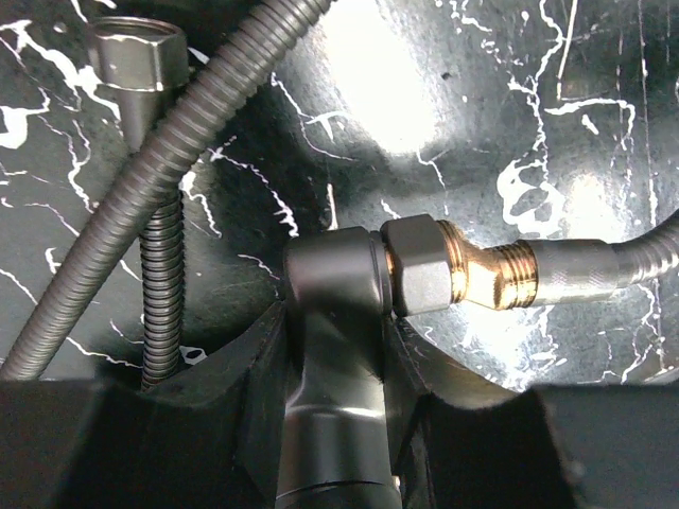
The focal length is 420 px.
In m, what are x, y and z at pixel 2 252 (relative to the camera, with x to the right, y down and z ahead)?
(-0.118, -0.002, 0.142)

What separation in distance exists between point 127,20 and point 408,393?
0.113m

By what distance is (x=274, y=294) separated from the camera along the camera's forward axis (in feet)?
0.570

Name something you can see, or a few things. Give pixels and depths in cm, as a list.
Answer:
- grey stem (329, 278): 11.6 cm

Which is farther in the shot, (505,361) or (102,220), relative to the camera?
(505,361)

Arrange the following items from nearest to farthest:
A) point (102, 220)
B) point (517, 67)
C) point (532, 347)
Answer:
1. point (102, 220)
2. point (517, 67)
3. point (532, 347)

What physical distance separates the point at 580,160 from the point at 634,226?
0.053 metres

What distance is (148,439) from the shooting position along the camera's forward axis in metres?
0.044

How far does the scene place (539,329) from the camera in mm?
218

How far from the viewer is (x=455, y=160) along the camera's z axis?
0.155 meters

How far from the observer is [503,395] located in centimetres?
6.9

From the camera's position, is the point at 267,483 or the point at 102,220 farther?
the point at 102,220

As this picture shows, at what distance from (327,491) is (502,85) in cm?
14.2

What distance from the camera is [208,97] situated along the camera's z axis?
0.105m

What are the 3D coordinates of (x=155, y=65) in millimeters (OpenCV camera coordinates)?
(-46, -48, 102)

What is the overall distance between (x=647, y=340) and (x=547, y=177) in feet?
0.487

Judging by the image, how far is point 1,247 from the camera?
0.142m

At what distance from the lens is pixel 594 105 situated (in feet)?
0.502
